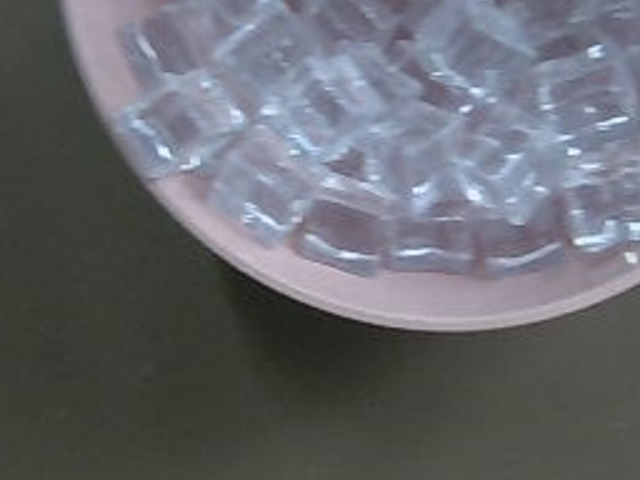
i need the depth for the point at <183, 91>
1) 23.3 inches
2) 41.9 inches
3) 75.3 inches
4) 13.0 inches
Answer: 4)
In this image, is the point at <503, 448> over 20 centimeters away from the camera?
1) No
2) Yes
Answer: 2)
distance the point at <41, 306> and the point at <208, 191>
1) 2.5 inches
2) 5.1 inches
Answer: 2)
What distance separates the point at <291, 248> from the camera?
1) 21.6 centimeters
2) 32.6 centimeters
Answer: 2)
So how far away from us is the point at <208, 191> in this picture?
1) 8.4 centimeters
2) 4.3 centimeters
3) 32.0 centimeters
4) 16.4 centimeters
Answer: 3)
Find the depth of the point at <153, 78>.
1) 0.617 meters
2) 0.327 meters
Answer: 2)
